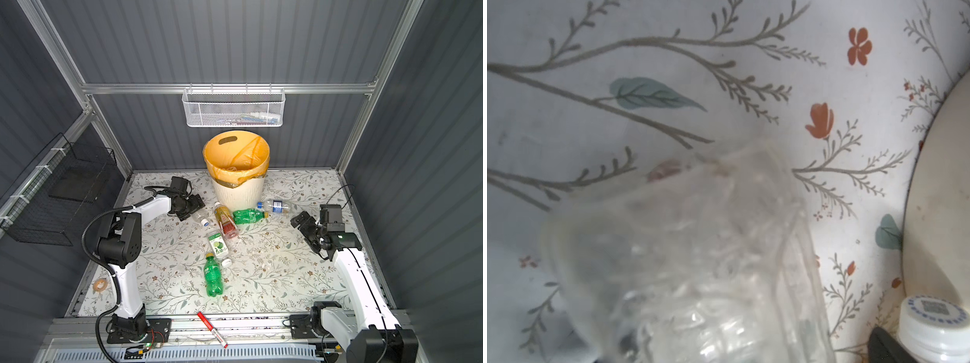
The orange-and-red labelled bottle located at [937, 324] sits 8.8 centimeters from the gripper's fingertips.
